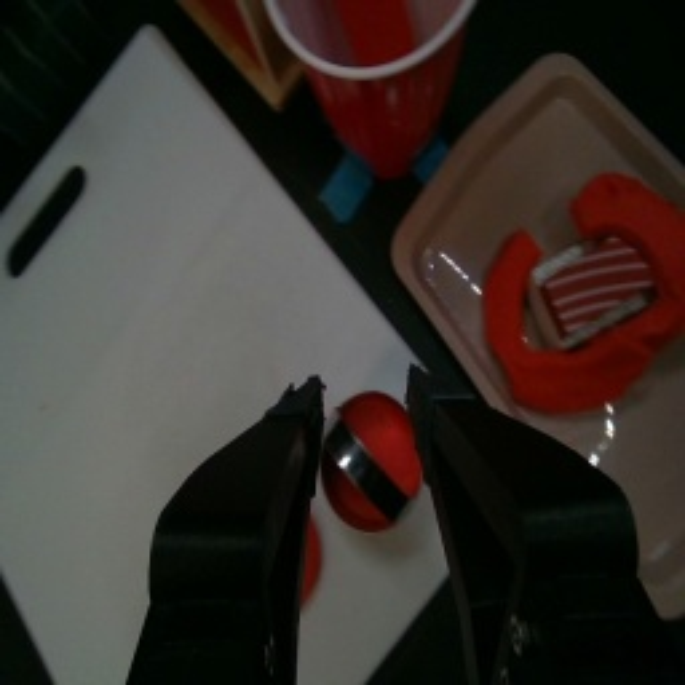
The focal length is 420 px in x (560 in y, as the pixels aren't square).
<question>What depth does the camera see pixel (504, 426) at?</question>
<answer>Depth: 9.8 cm.</answer>
<question>Distance, pixel (84, 153) to pixel (41, 228)?</question>
<answer>The distance is about 5.4 cm.</answer>
<question>From the camera, how far is pixel (41, 228)?</question>
<answer>Pixel (41, 228) sits about 31.9 cm away.</answer>
<question>Can you estimate how far pixel (183, 579) is from pixel (242, 557)?</question>
<answer>Best guess: 1.0 cm.</answer>
<question>What's the range from the camera to pixel (327, 92)?</question>
<answer>19.6 cm from the camera.</answer>
<question>How far away from the viewer does pixel (242, 557) sit?</question>
<answer>About 7.0 cm from the camera.</answer>
<question>Which of the two, pixel (183, 579) or pixel (84, 153), is further from the camera?</question>
<answer>Pixel (84, 153) is further.</answer>
